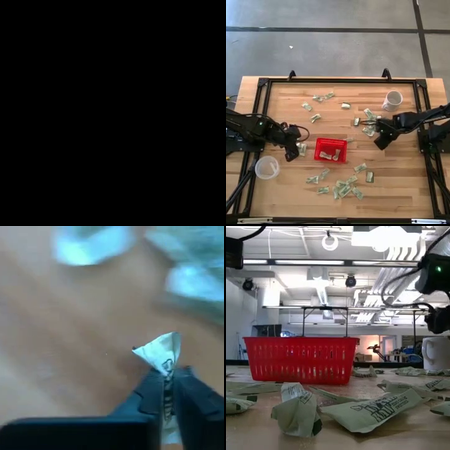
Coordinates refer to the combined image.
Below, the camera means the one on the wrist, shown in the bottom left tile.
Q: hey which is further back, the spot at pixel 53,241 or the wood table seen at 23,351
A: wood table seen at 23,351
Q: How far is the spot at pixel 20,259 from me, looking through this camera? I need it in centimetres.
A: 11.8
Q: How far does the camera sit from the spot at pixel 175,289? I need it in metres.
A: 0.089
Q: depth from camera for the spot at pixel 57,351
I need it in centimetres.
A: 12.4
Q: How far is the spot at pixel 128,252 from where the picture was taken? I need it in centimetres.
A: 9.9
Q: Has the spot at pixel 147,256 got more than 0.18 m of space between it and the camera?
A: No
